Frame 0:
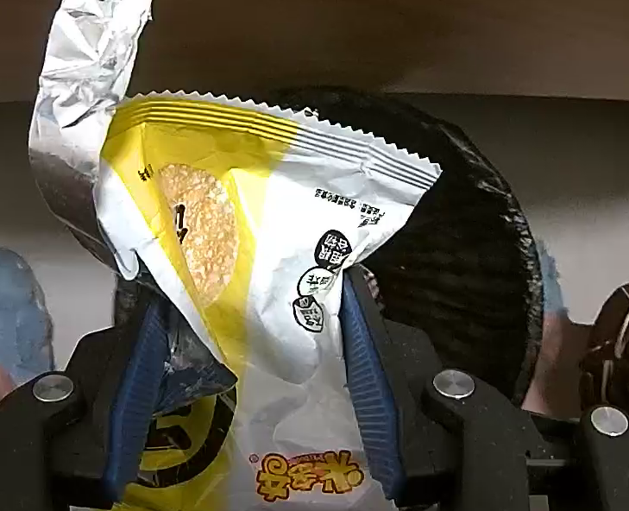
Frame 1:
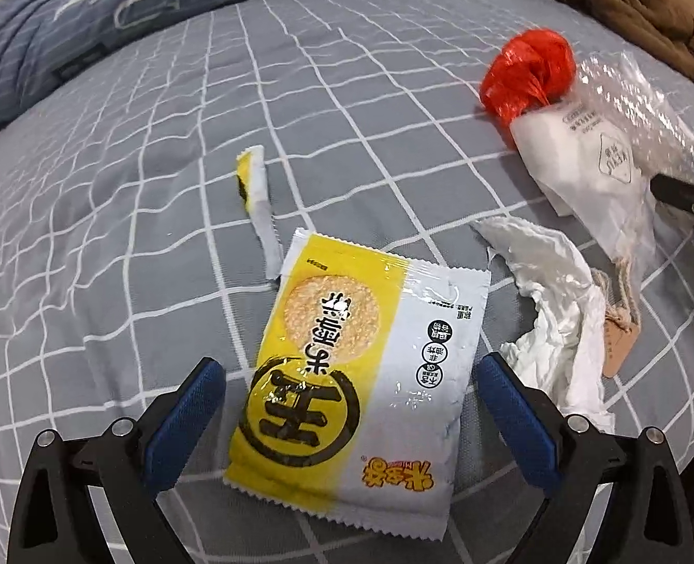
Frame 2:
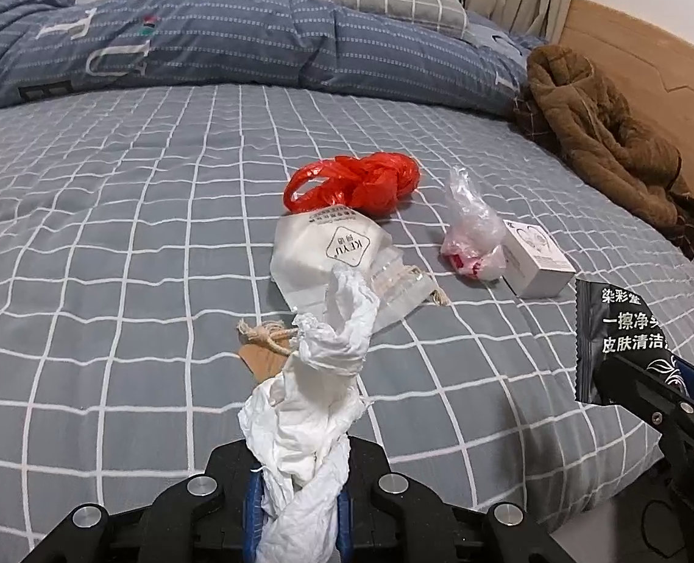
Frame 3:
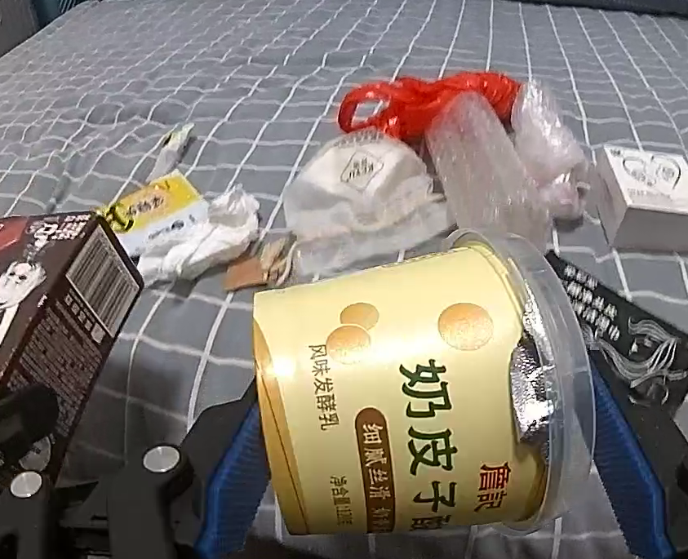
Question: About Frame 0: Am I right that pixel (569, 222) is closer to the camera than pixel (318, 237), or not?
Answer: no

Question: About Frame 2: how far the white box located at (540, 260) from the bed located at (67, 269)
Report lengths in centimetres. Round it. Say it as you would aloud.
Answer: forty centimetres

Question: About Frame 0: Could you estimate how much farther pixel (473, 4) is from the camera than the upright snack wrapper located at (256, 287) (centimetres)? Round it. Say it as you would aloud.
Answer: thirteen centimetres

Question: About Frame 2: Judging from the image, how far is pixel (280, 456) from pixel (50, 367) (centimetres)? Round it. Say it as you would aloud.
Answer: eighteen centimetres

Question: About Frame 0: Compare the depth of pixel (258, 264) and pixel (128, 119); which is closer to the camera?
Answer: pixel (128, 119)

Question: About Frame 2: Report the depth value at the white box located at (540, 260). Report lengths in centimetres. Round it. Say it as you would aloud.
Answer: thirty-two centimetres

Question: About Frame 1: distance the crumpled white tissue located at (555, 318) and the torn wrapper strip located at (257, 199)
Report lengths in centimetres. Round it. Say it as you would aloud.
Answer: fourteen centimetres

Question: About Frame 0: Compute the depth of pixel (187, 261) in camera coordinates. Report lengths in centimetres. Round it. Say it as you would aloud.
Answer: ten centimetres

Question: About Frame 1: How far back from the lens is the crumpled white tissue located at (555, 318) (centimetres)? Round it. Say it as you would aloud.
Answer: ten centimetres

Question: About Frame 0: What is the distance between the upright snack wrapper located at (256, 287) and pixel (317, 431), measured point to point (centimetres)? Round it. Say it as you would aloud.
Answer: three centimetres

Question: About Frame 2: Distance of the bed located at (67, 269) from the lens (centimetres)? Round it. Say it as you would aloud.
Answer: twenty-three centimetres

